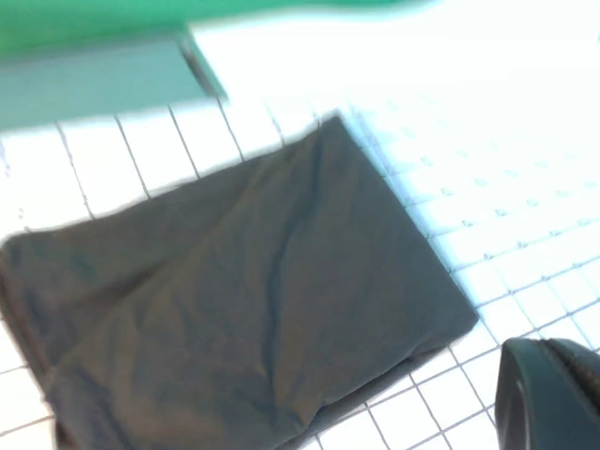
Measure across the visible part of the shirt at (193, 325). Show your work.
Actual size ≈ 32.2 cm
Edges: (40, 383), (426, 239)
Size in the image = √((426 − 40)² + (383 − 239)²) = 412 px
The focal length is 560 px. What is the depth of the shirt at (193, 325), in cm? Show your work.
Distance = focal length × actual size ÷ size in the image = 560 × 32.2 ÷ 412 = 43.8 cm
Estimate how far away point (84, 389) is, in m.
0.357
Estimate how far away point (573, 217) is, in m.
0.626
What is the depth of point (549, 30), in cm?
85.1
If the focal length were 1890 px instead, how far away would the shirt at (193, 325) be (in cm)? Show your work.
Distance = focal length × actual size ÷ size in the image = 1890 × 32.2 ÷ 412 = 147.7 cm
